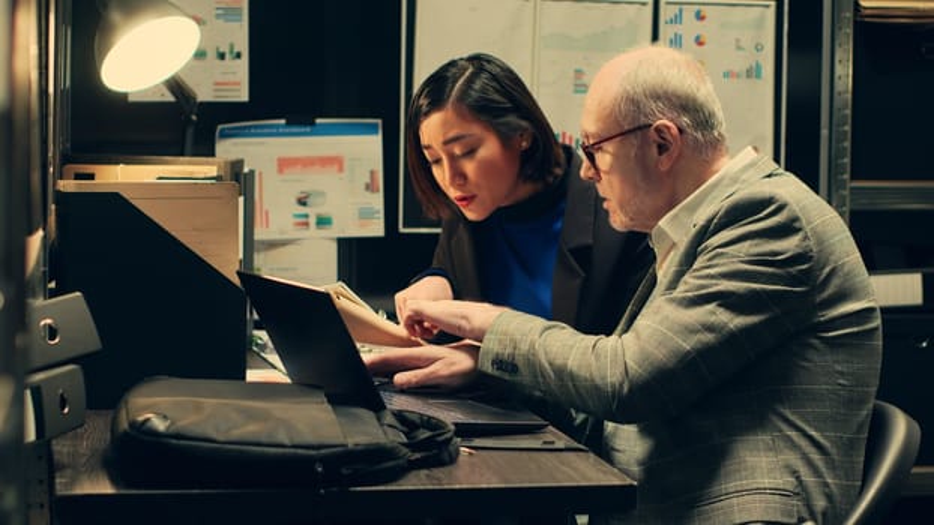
From end to end, how long is the black bag at column 265, row 437 (m)? Answer in a sentence.
=> It comes to about 0.36 meters.
Is the breadth of the white paper document at column 311, row 176 smaller than 0.66 meters? (yes/no)
=> Yes.
I need the width of the woman with dark hair at column 512, row 204. Use m. Answer in a sentence.
=> That'd be about 0.45 meters.
Depth to the dark blazer at column 577, row 264, please. Use m. Tell me briefly.
=> Roughly 2.58 meters.
What does the open laptop at column 346, row 368 measure lengthwise (m)? Tell me briefly.
=> Estimated 0.40 meters.
